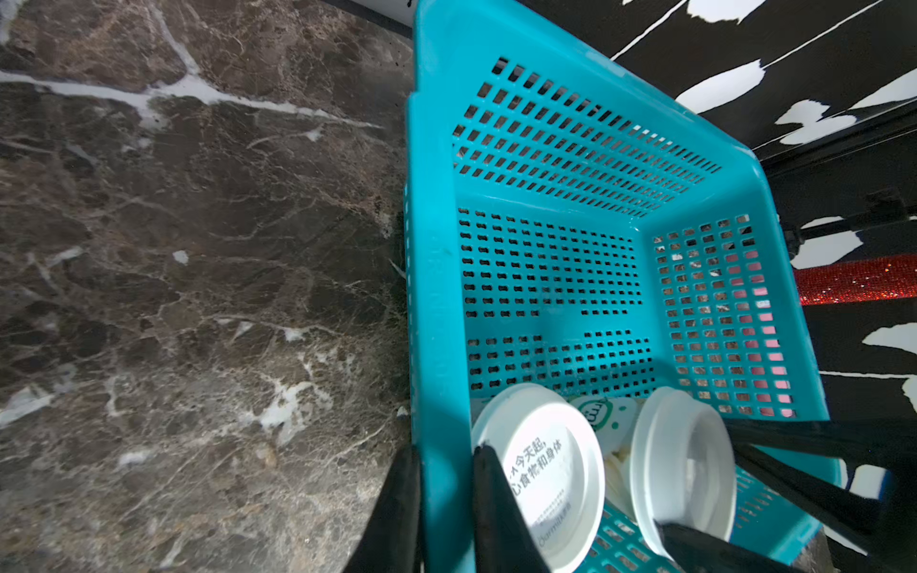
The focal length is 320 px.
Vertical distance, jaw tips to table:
10 cm
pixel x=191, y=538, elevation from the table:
0 cm
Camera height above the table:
19 cm
